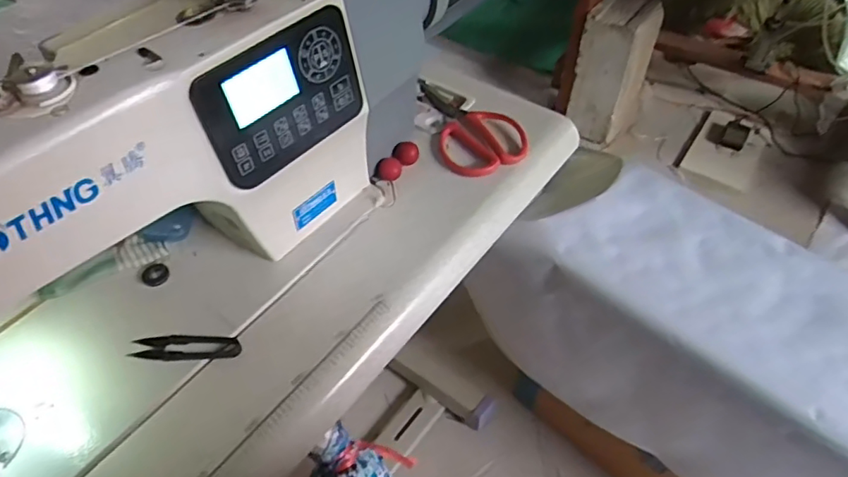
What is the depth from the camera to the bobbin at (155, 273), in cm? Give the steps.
Opposite edges: (140, 275), (169, 275)
Real size across the view ≈ 2.9 cm
Size in the image = 169 − 140 = 29 px
Focal length ≈ 570 px
Distance from the camera = focal length × real size / size in the image = 570 × 2.9 / 29 = 57.0 cm
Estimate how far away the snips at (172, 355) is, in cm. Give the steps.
Opposite edges: (131, 353), (241, 352)
Real size across the view ≈ 9.7 cm
Size in the image = √((241 − 131)² + (353 − 352)²) = 110 px
Distance from the camera = focal length × real size / size in the image = 570 × 9.7 / 110 = 50.3 cm
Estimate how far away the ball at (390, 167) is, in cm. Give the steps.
Opposite edges: (375, 169), (402, 169)
Real size across the view ≈ 3.0 cm
Size in the image = 402 − 375 = 27 px
Distance from the camera = focal length × real size / size in the image = 570 × 3.0 / 27 = 63.3 cm
